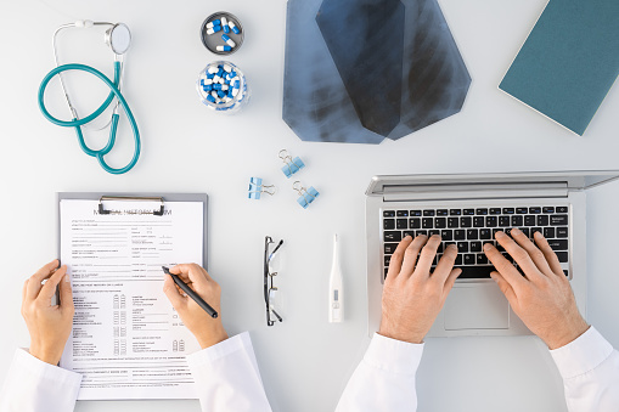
Input: From the viewpoint of this shot, is the eyeglasses under 60 centimeters away?
Output: no
Input: Given 200 centimeters, is the medical history form nearer the camera than that?
Output: yes
Input: How far does the spot at column 361, row 89 lie from the point of view of this shot? [cm] A rough figure will do. Use a full sentence.
Output: The image puts the spot at column 361, row 89 at a depth of 101 centimeters.
